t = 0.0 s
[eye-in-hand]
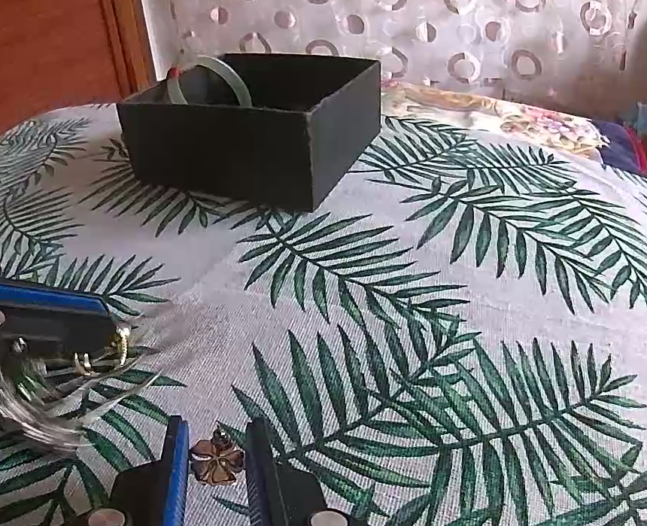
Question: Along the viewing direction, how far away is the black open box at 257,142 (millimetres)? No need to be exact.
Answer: about 228 mm

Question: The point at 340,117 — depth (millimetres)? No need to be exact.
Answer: about 247 mm

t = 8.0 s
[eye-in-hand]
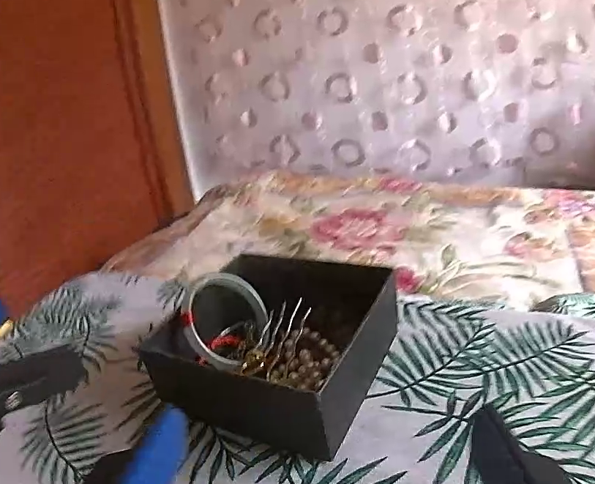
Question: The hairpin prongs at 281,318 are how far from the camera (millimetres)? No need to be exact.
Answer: about 341 mm

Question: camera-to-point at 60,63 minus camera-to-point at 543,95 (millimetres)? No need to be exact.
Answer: about -694 mm

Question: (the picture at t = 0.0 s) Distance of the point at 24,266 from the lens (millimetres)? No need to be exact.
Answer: about 215 mm

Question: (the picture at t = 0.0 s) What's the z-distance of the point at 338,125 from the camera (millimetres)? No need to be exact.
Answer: about 247 mm

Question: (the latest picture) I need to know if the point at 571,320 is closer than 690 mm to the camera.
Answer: yep

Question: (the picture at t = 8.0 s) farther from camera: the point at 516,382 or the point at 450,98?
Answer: the point at 450,98

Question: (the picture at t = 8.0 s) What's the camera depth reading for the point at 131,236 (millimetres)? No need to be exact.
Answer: about 1338 mm

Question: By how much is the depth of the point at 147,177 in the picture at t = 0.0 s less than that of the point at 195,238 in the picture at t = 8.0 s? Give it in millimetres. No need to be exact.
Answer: 888 mm

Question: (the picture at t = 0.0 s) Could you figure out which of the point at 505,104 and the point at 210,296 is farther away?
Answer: the point at 505,104

